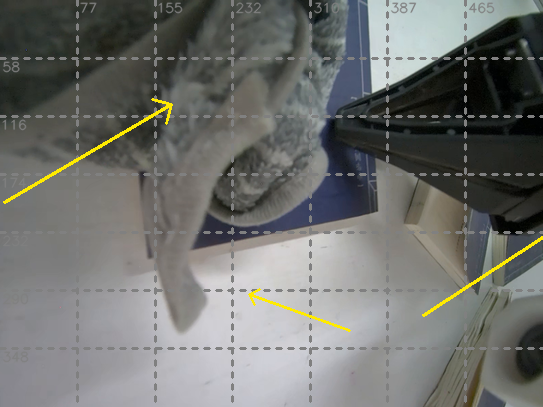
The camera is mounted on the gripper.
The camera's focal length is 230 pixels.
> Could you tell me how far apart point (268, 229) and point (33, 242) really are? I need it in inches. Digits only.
3.0
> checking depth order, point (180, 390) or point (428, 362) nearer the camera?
point (180, 390)
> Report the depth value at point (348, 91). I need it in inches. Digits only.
5.2
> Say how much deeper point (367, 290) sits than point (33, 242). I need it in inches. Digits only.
2.7
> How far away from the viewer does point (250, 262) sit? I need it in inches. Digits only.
3.9
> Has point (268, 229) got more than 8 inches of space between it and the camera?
no
